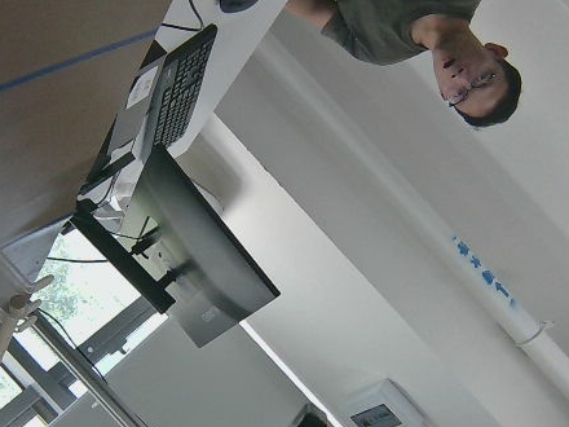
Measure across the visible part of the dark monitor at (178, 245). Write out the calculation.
True size ~ 31.1 cm
Edges: (134, 190), (239, 321)
Size in pixels = sqrt((239 - 134)**2 + (321 - 190)**2) = 168 px
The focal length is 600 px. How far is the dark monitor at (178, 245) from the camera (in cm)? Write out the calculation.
Distance = focal length * true size / size in pixels = 600 * 31.1 / 168 = 111.1 cm
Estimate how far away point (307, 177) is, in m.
2.398
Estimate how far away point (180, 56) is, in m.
1.092
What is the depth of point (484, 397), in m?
2.343
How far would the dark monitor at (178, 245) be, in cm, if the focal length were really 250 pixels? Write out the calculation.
Distance = focal length * true size / size in pixels = 250 * 31.1 / 168 = 46.3 cm
